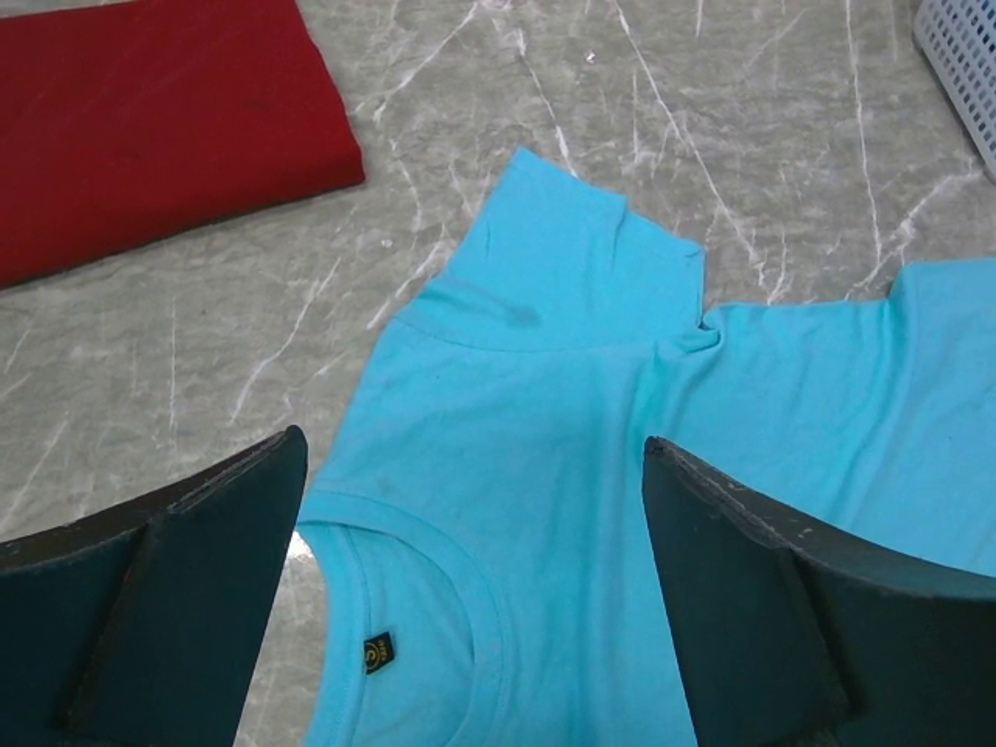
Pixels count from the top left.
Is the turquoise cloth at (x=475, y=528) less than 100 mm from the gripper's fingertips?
nope
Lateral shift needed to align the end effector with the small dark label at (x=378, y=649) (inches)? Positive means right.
-2.2
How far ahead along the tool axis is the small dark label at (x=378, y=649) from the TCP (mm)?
10
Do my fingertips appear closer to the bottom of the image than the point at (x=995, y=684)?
nope
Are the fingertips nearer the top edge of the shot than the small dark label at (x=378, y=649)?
yep
